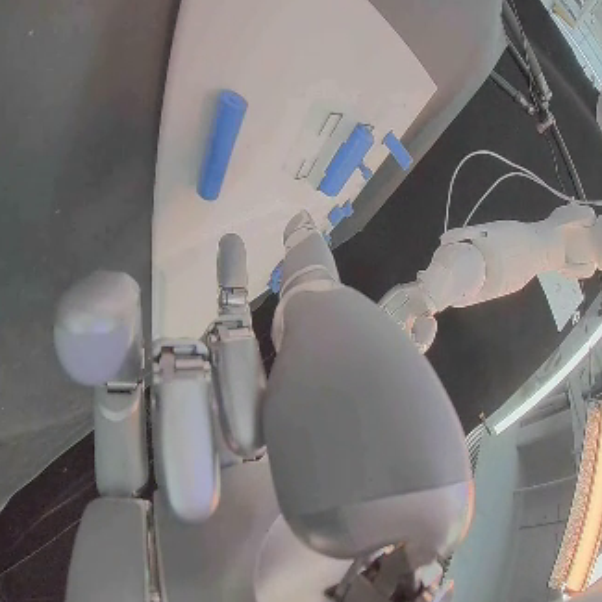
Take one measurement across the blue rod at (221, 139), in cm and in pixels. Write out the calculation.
Actual size ≈ 4.8 cm
Edges: (207, 198), (234, 92)
Size in pixels = √((234 - 207)² + (198 - 92)²) = 109 px
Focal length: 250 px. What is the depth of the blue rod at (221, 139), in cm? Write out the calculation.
Depth = focal length · actual size / size in pixels = 250 · 4.8 / 109 = 11.0 cm
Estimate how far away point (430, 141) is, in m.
0.568
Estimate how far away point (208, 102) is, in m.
0.099
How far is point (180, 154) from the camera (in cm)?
11.2
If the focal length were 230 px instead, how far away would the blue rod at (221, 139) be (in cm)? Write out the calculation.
Depth = focal length · actual size / size in pixels = 230 · 4.8 / 109 = 10.1 cm
